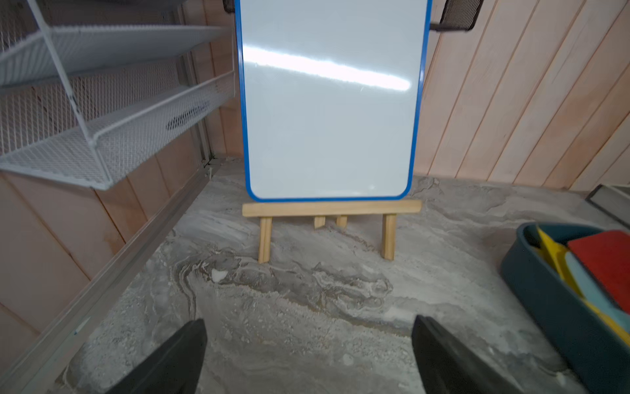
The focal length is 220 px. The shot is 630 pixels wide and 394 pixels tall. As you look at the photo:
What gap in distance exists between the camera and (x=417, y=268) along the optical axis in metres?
0.30

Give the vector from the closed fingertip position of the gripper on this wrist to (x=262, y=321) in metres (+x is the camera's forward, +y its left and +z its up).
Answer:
(0.141, 0.051, -0.069)

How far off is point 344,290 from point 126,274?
26.9cm

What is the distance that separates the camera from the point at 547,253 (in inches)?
9.87

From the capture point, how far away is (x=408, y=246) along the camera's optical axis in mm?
330

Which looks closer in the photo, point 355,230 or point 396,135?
point 396,135

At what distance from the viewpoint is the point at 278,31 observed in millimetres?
212

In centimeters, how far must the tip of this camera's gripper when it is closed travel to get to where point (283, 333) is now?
15.6

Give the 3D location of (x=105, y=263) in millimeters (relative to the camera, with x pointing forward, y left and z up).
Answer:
(300, 278, -79)

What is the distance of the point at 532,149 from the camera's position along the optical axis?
0.48 meters

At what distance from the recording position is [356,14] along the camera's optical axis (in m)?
0.22

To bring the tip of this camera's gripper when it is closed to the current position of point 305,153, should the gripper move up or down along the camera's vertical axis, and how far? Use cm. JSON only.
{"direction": "up", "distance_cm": 9.9}

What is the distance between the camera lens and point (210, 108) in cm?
37.1

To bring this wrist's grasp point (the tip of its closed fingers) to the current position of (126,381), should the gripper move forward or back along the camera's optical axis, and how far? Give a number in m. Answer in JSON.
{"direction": "back", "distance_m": 0.034}

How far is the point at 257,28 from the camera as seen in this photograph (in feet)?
0.69

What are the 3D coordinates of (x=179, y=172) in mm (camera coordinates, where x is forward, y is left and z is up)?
(437, 256, 53)

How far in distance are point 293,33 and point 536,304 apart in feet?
1.25

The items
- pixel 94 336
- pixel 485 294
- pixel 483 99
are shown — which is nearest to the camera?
pixel 94 336

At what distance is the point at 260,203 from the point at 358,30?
0.20 m

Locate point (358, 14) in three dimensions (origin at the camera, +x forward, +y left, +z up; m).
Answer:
(0.219, -0.049, 0.175)

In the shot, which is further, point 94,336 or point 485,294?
point 485,294

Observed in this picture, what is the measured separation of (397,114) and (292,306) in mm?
233

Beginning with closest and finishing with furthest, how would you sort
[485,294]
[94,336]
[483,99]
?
[94,336] → [485,294] → [483,99]

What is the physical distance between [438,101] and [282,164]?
0.39 metres

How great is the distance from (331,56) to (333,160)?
0.10 m

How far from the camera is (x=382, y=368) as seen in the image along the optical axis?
0.21 meters

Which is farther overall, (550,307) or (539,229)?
(539,229)
